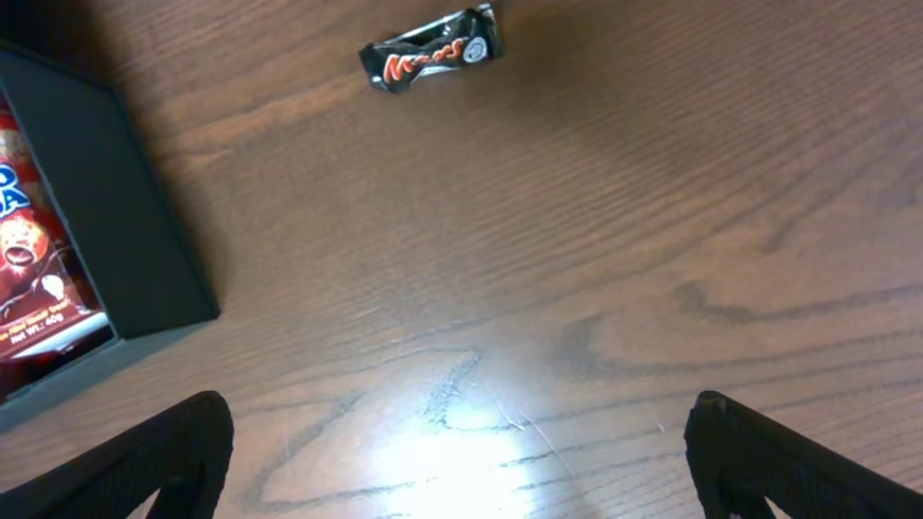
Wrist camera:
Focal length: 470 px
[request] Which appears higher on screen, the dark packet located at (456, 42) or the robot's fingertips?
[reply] the dark packet located at (456, 42)
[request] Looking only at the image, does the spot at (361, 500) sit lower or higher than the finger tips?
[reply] lower
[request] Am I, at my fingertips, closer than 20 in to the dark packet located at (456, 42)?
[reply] yes
